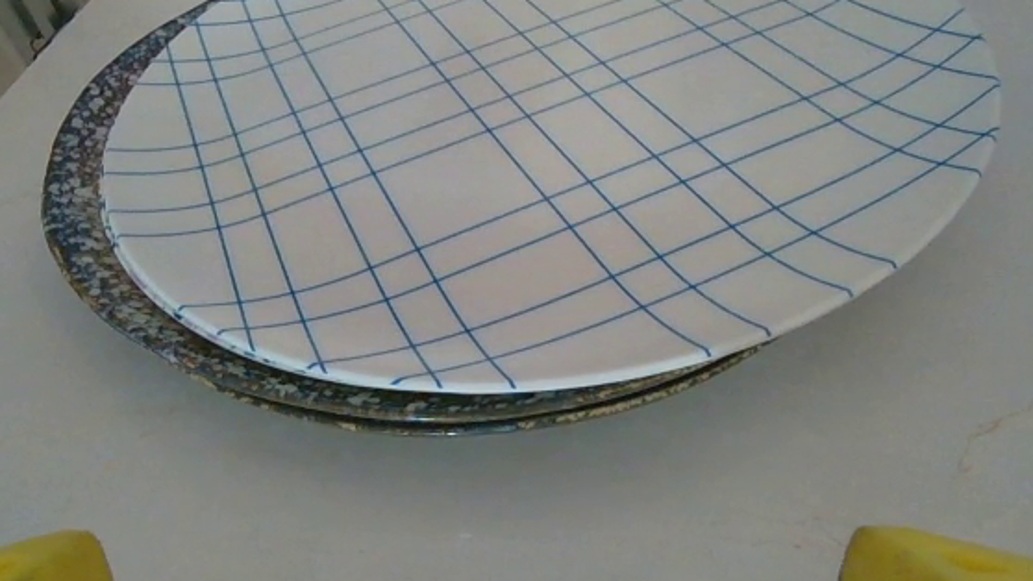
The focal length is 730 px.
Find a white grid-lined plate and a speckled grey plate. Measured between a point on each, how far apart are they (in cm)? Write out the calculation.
White grid-lined plate: pixel (552, 132), depth: about 20.8 cm
Speckled grey plate: pixel (80, 208), depth: about 21.0 cm
Offset across the image: about 13.8 cm
Depth offset = 21.0 - 20.8 = 0.2 cm
Straight-line distance = sqrt(offset across the image^2 + depth offset^2) = sqrt(13.8^2 + 0.2^2) = 13.8 cm
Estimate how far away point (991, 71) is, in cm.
18.2
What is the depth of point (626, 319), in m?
0.156
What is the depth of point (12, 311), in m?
0.237
